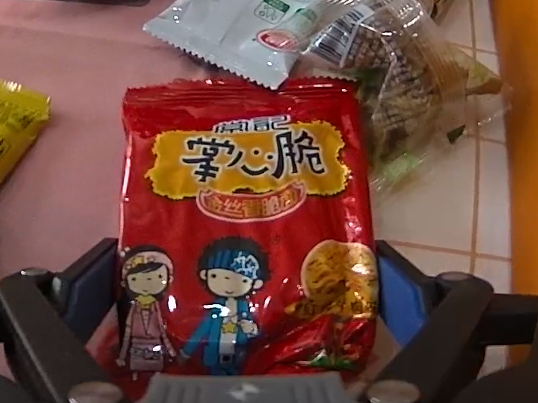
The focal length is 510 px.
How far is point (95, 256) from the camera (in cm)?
12.1
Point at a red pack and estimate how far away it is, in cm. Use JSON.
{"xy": [247, 266], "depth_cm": 12.9}
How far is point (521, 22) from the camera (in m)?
0.183
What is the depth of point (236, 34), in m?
0.211
